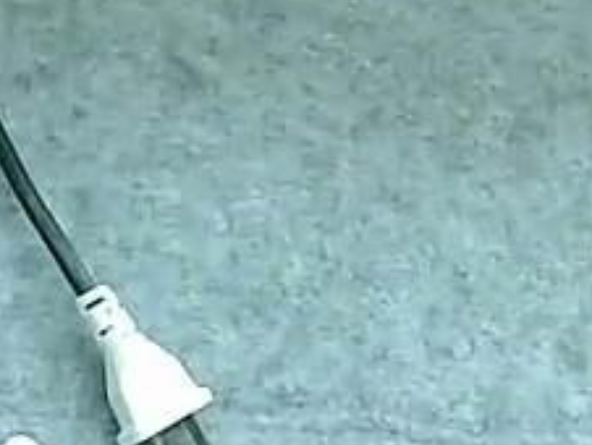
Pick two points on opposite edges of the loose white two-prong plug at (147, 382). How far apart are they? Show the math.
Actual span ≈ 2.1 cm
Endpoints: (115, 413), (177, 356)
Span in the image = √((177 - 115)² + (413 - 356)²) = 84 px
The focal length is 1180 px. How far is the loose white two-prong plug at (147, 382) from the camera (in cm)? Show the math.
Distance = focal length · actual span / span in the image = 1180 · 2.1 / 84 = 29.5 cm
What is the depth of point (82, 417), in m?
0.288
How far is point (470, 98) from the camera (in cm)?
38.2
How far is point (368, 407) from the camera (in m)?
0.317
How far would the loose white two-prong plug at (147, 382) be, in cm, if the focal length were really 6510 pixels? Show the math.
Distance = focal length · actual span / span in the image = 6510 · 2.1 / 84 = 162.8 cm
